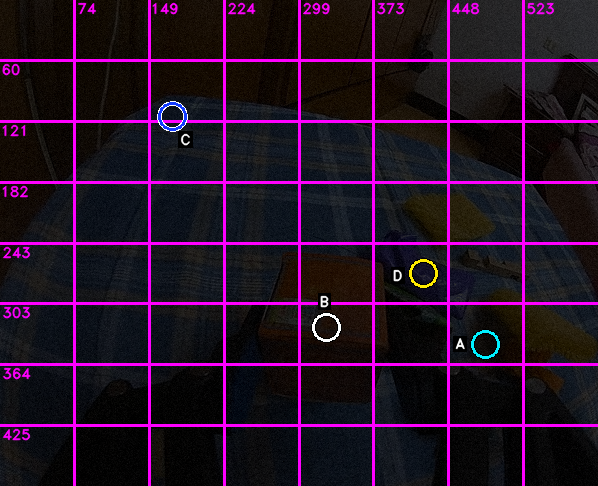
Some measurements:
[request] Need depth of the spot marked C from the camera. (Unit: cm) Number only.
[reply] 29.3
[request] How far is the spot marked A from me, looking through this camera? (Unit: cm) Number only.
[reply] 17.3
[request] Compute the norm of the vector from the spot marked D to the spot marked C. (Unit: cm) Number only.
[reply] 29.7
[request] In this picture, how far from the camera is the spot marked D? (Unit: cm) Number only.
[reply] 18.0
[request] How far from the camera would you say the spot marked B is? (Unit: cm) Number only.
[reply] 9.7
